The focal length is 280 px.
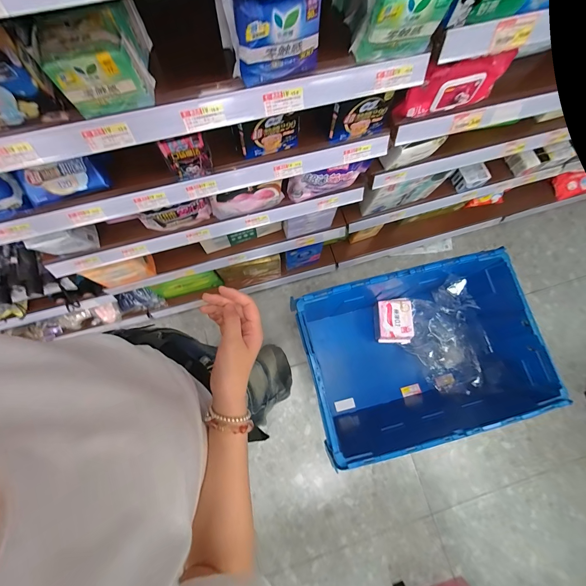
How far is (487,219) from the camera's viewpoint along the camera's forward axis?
1391 mm

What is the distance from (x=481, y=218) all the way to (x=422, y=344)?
0.842 meters

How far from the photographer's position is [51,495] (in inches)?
6.41

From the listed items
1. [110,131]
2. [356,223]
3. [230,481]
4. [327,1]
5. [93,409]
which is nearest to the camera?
[93,409]

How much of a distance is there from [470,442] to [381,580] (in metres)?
0.696

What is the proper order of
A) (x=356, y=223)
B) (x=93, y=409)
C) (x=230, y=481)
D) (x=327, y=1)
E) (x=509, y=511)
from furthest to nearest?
1. (x=509, y=511)
2. (x=356, y=223)
3. (x=327, y=1)
4. (x=230, y=481)
5. (x=93, y=409)

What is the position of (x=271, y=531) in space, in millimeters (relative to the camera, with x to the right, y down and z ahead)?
(-97, 1054, 1262)

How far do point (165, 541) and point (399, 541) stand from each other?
4.887 ft

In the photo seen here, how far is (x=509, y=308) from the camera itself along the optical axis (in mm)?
771

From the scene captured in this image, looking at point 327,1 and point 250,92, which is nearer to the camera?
point 250,92

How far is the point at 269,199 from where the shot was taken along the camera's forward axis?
0.723 metres

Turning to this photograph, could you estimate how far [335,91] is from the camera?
0.455 metres

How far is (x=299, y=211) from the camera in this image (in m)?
0.814

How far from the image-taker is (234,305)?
37.4 cm

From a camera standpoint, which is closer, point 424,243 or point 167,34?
point 167,34

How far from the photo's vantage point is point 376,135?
611 millimetres

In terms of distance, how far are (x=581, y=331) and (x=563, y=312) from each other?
0.387 feet

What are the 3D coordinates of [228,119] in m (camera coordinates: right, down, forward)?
(-0.104, -0.278, 0.447)

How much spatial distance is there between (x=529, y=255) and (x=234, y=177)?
5.375 feet

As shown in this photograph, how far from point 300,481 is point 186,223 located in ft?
3.983

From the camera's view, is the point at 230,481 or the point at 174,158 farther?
the point at 174,158

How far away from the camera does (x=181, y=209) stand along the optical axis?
2.213 ft

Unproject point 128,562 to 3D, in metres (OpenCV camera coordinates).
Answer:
(-0.092, 0.150, 0.159)
